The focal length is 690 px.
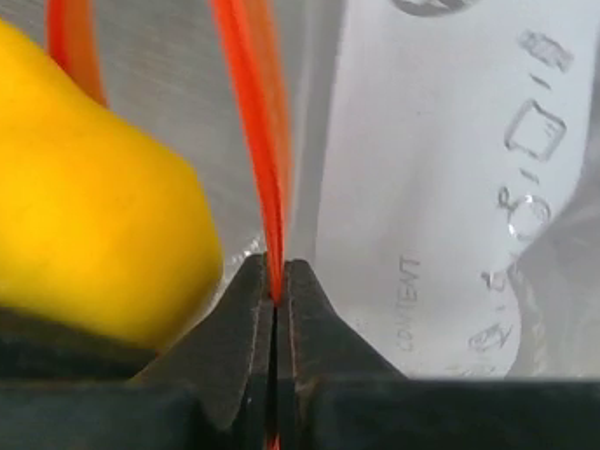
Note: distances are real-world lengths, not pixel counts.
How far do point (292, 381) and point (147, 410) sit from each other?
4.8cm

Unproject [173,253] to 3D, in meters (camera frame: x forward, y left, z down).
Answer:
(0.126, 0.023, 0.005)

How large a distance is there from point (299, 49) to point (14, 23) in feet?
0.54

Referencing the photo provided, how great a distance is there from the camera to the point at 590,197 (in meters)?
0.31

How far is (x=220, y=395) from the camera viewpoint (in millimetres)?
77

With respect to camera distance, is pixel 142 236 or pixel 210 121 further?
pixel 210 121

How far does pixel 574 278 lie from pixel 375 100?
123mm

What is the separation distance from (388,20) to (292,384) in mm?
270

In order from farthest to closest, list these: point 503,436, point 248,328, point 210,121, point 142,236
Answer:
1. point 210,121
2. point 142,236
3. point 248,328
4. point 503,436

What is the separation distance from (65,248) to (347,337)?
5.1 cm

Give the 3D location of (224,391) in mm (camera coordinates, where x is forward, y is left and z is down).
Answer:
(78, 9, 19)

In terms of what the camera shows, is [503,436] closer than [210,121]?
Yes

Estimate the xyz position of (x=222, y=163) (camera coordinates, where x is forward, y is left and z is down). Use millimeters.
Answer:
(353, 40, -32)

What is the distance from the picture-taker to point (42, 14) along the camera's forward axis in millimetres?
371

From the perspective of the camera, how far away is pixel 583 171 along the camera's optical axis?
1.025ft

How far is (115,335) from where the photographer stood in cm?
11.7

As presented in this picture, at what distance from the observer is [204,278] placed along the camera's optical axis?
5.26 inches

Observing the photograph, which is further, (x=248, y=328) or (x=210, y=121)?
(x=210, y=121)

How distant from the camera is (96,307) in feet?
0.38

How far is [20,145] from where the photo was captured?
0.12 m

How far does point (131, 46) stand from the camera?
360 millimetres

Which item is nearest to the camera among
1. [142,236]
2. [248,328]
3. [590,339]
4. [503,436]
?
[503,436]

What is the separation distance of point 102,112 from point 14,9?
0.28 meters
